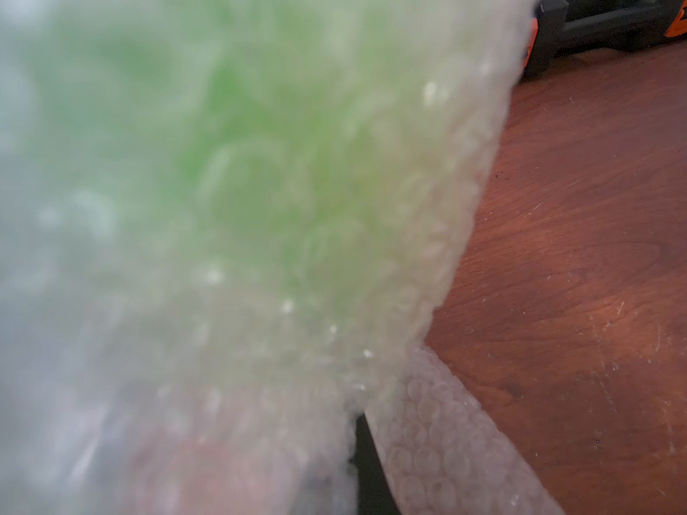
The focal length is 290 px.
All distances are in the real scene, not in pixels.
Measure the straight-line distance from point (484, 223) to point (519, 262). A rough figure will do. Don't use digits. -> Thirty-six millimetres.
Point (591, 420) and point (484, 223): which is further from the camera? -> Point (484, 223).
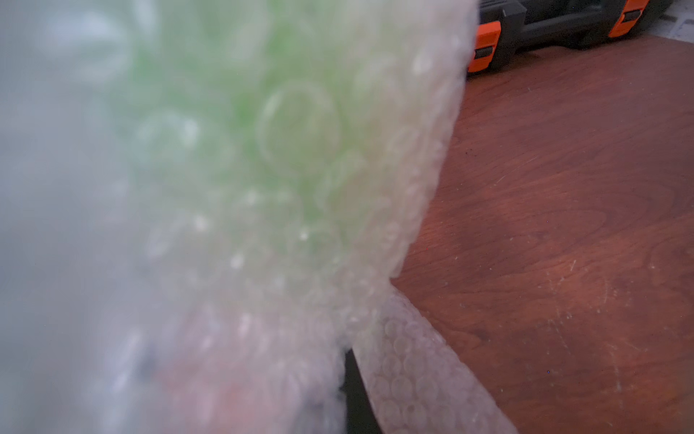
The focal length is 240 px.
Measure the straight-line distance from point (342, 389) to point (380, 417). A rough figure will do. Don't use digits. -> Nineteen millimetres.
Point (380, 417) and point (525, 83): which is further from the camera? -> Point (525, 83).
